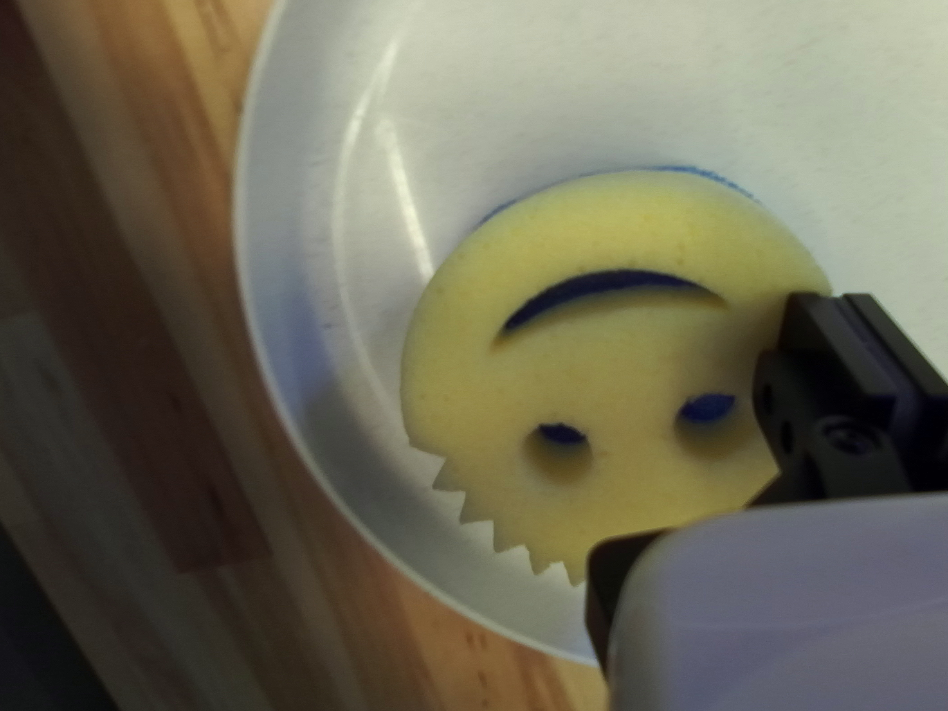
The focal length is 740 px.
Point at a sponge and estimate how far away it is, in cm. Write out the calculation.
Position in the image: (617, 379)
Edges: (423, 450), (819, 267)
Span in pixels = √((819 - 423)² + (450 - 267)²) = 436 px
Actual span ≈ 9.7 cm
Distance from the camera = focal length × actual span / span in pixels = 740 × 9.7 / 436 = 16.5 cm
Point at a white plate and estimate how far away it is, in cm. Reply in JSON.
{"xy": [892, 103], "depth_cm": 17.8}
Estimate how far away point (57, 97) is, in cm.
18.8
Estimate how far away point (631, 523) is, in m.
0.182
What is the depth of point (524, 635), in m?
0.218
